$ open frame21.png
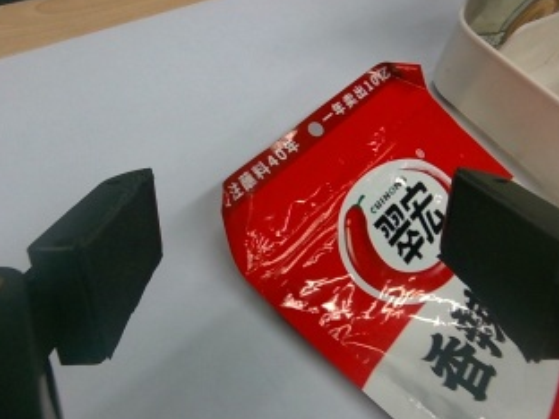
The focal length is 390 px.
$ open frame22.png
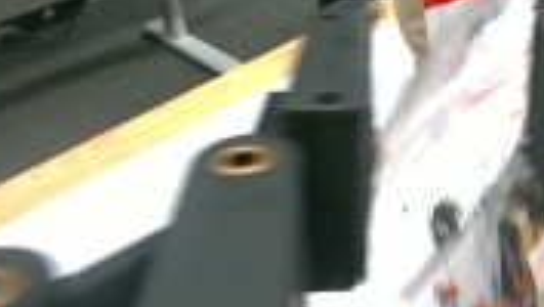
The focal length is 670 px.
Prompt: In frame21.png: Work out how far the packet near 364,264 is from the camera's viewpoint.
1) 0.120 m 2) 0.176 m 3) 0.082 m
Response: 2

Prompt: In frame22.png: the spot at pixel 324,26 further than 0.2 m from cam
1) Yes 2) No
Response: 2

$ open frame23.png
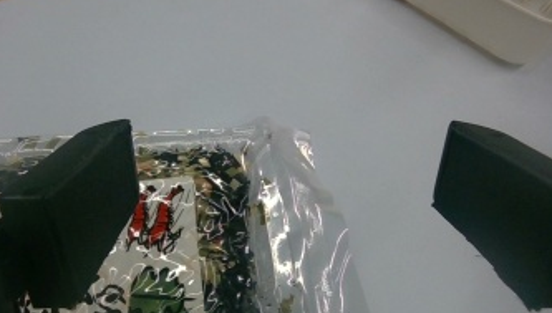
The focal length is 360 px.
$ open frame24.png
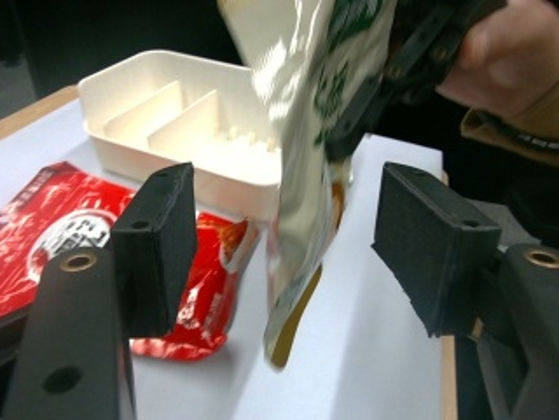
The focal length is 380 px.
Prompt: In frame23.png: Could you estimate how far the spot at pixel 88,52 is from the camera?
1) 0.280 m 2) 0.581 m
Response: 1

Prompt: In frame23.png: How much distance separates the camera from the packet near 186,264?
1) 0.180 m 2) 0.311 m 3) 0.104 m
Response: 1

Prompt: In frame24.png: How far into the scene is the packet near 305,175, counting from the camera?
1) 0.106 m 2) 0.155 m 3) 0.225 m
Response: 2

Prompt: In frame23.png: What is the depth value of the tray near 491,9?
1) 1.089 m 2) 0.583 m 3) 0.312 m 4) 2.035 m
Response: 3

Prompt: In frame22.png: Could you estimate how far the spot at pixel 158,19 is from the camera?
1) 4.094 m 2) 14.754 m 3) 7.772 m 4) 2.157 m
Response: 4

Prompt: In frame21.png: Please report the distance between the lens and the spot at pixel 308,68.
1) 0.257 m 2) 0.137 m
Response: 1

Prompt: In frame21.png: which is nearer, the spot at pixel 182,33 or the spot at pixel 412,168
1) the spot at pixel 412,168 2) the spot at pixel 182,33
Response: 1

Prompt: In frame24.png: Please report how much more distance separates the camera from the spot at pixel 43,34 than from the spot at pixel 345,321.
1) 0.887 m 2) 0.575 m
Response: 1

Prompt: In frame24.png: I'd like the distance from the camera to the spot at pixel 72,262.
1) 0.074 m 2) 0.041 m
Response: 1

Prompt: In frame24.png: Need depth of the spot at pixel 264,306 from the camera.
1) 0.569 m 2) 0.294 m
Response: 2

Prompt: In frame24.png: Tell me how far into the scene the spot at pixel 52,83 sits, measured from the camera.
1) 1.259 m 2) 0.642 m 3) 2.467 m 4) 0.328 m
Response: 1

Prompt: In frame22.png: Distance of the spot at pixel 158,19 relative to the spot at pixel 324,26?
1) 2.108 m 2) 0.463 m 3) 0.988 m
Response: 1

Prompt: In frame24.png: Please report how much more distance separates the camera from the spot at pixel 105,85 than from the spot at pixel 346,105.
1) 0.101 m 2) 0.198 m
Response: 2

